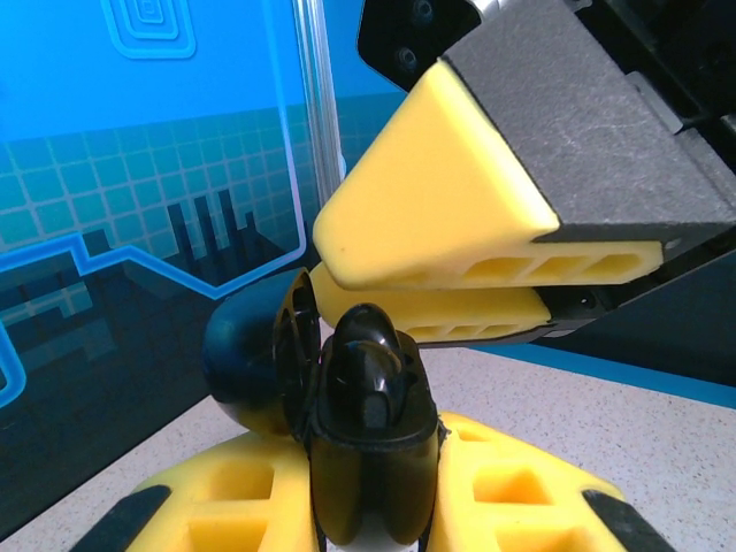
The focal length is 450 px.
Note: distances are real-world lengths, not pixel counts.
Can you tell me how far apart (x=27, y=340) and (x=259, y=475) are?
0.55 metres

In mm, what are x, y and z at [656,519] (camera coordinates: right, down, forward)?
(282, 239, 433)

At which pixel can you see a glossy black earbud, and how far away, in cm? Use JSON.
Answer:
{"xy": [366, 368], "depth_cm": 6.4}

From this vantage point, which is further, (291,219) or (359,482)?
(291,219)

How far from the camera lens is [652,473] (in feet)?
1.58

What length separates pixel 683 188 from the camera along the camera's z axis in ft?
0.23

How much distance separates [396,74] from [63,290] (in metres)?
0.51

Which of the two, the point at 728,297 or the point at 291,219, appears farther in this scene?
the point at 291,219

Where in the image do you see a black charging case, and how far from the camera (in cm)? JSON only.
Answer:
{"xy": [370, 477], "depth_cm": 6.1}

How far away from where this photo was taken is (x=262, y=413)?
6.7cm

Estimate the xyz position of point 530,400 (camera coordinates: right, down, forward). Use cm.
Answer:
(22.3, 17.2, 61.1)

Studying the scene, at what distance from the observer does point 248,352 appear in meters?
0.07

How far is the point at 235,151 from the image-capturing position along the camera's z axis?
67.8cm

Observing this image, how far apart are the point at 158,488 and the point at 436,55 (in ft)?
0.47

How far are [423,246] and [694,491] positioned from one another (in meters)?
0.55

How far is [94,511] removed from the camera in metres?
0.51

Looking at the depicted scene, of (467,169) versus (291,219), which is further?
(291,219)

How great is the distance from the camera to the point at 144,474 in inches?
21.72

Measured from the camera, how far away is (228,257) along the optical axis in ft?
2.28
